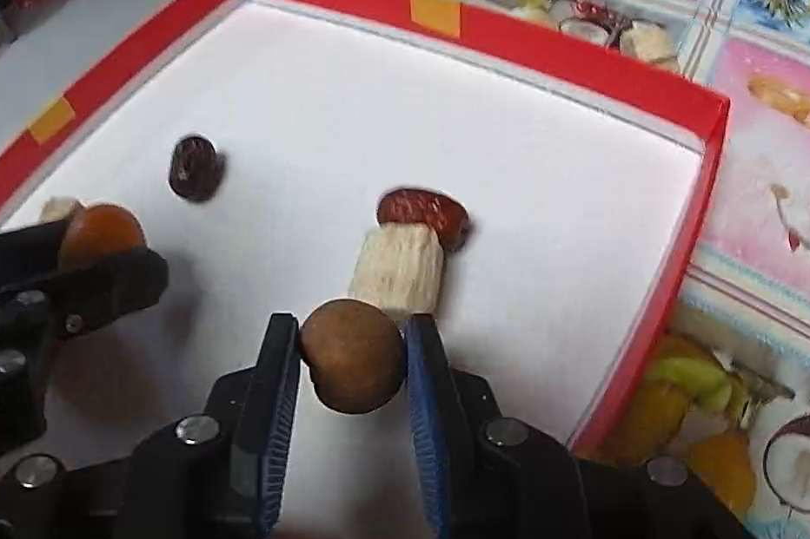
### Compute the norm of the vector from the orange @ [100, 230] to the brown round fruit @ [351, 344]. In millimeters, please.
88

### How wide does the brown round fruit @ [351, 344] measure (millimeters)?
21

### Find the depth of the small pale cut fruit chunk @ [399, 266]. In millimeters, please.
142

